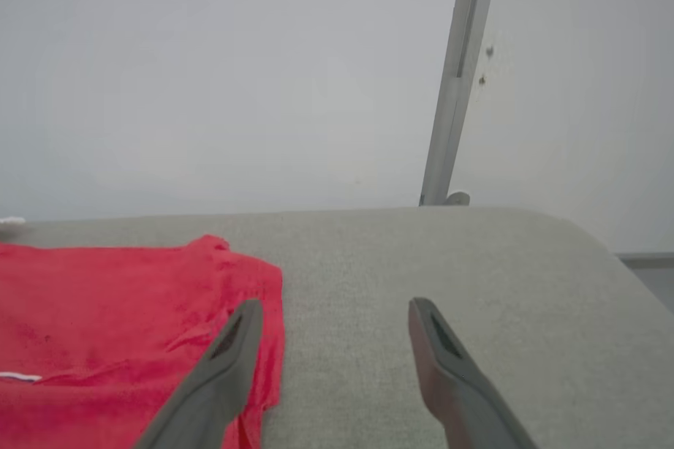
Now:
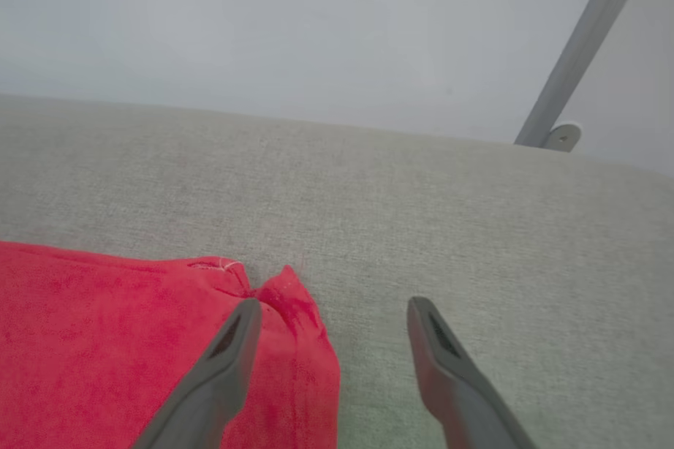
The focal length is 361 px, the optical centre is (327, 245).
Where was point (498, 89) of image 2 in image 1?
[395, 173]
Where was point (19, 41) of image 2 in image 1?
[5, 183]
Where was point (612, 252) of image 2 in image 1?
[479, 259]
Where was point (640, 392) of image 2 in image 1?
[507, 337]
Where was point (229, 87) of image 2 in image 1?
[188, 199]
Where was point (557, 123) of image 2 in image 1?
[449, 192]
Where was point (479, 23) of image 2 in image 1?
[368, 131]
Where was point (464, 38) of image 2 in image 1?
[361, 142]
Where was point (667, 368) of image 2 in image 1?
[524, 321]
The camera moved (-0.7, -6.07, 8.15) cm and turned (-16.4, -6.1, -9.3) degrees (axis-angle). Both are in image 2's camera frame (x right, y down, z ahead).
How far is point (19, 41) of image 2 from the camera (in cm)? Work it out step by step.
In image 1: (5, 183)
Lens distortion: too large to triangulate
Depth ≈ 44.7 cm
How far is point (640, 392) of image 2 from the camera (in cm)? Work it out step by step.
In image 1: (507, 337)
Lens distortion: too large to triangulate
Depth ≈ 18.1 cm
